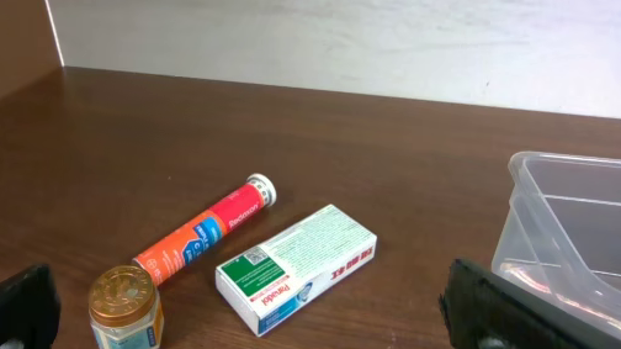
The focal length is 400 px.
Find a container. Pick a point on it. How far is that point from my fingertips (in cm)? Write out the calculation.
Where the fingertips would meet: pixel (251, 283), depth: about 9.5 cm
Container: pixel (186, 243), depth: about 31.2 cm
Ahead = object depth - fingertip depth = 31.2 - 9.5 = 21.7 cm
Right of the fingertips: about -5.2 cm
Down from the fingertips: about 4.6 cm
Total distance = sqrt(ahead^2 + right^2 + down^2) = sqrt(21.7^2 + (-5.2)^2 + 4.6^2) = 22.8 cm
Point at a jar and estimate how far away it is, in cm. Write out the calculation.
Pixel: (126, 313)
Edges: (91, 320), (160, 306)
Span in pixels = sqrt((160 - 91)^2 + (320 - 306)^2) = 70 px
True span: about 4.0 cm
Depth = focal length * true span / span in pixels = 400 * 4.0 / 70 = 22.9 cm
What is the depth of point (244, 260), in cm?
29.0
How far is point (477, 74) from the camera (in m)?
0.556
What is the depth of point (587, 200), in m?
0.306
